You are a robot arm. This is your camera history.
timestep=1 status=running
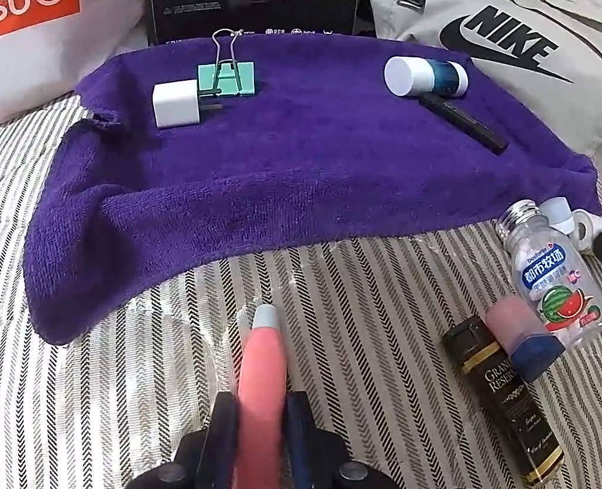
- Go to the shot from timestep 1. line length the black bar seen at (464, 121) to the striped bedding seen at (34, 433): 13 inches
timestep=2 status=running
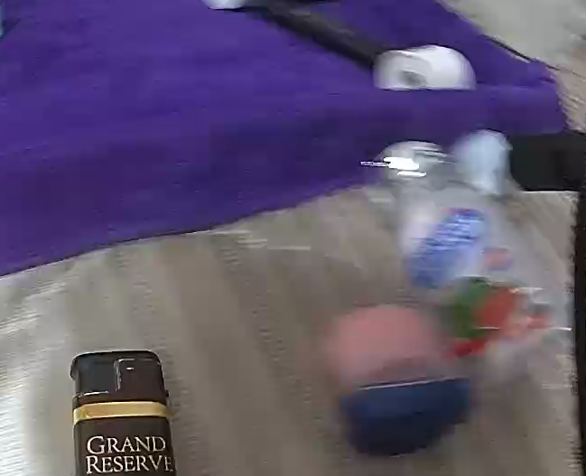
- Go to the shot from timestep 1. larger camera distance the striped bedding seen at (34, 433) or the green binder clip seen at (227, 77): the green binder clip
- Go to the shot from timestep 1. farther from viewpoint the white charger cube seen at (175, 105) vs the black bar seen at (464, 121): the black bar
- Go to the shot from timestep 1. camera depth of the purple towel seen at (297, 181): 6 inches
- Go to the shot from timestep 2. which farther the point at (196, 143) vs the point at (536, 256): the point at (536, 256)
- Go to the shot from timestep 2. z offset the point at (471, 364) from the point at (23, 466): 2 inches
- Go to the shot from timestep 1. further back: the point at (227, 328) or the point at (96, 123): the point at (96, 123)
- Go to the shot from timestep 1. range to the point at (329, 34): 12 inches
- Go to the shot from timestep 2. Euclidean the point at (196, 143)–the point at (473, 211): 3 inches
